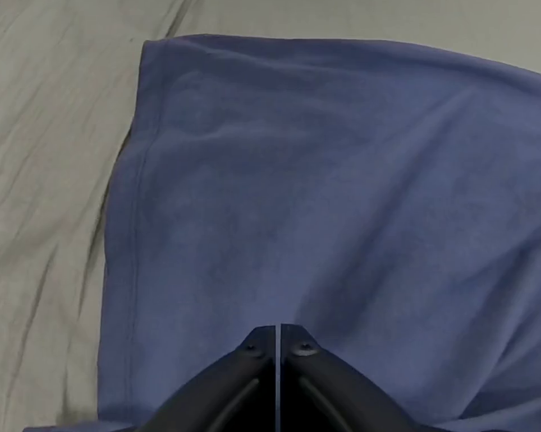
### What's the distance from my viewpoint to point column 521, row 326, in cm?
14cm

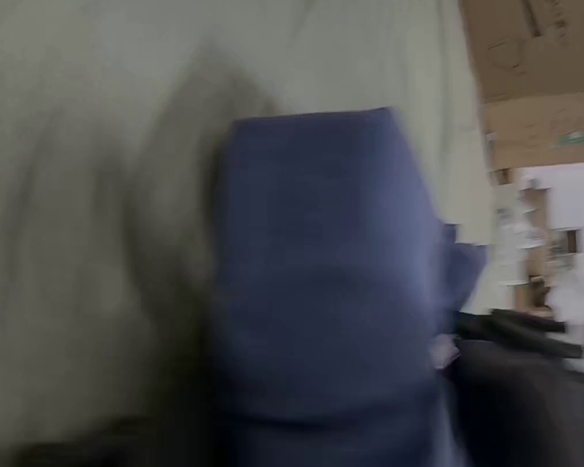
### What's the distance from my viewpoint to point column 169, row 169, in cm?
8cm

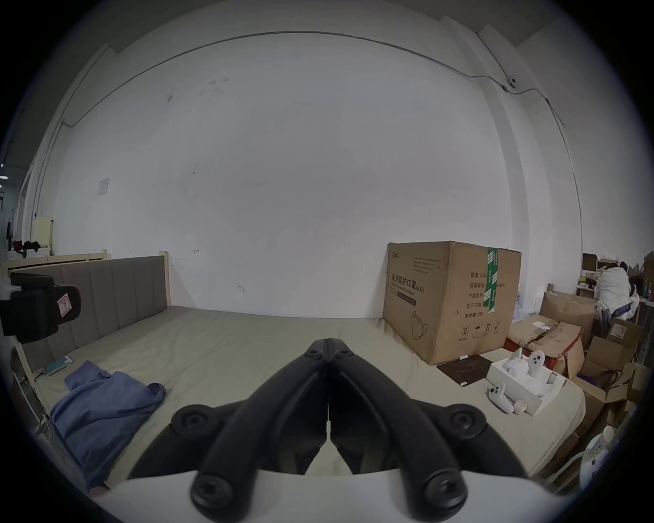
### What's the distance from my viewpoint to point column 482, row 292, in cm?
62cm

